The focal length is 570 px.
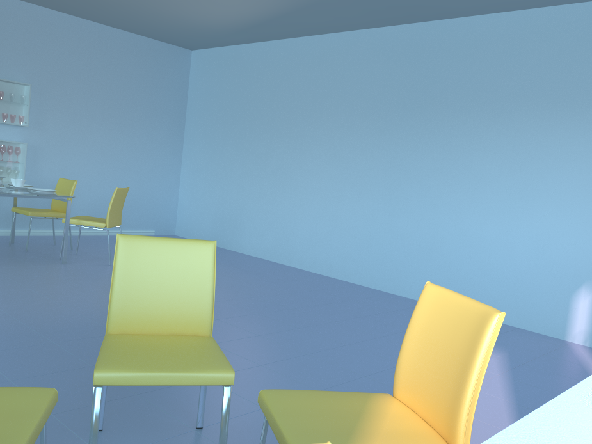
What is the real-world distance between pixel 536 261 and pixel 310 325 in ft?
5.94

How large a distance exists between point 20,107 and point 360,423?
573 cm

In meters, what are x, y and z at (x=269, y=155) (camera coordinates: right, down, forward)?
(-0.30, -0.76, 6.42)

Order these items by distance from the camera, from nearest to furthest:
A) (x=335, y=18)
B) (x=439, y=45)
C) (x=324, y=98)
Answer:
(x=439, y=45), (x=335, y=18), (x=324, y=98)

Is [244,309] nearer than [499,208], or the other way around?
[244,309]

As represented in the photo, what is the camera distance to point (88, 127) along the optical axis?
21.9 feet

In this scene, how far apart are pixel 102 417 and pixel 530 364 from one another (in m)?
2.51

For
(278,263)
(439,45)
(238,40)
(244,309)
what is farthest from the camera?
(238,40)

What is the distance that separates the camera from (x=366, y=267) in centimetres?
538

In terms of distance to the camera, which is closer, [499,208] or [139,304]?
[139,304]

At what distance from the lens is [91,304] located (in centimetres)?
368

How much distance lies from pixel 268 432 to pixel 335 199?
3.74 meters

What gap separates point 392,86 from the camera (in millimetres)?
5335

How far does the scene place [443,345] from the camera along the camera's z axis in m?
1.44

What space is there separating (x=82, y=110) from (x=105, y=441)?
5.42 metres

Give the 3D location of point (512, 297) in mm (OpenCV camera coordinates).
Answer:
(1663, 581, 4356)

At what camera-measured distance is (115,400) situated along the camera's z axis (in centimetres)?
226

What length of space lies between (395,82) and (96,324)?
3494mm

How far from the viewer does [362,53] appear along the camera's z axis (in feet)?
18.5

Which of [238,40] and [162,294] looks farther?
[238,40]

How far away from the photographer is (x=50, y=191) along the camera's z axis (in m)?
5.03

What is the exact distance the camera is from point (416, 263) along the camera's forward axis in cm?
498

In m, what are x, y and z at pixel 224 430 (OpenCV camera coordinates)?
(-0.21, 0.61, 1.66)
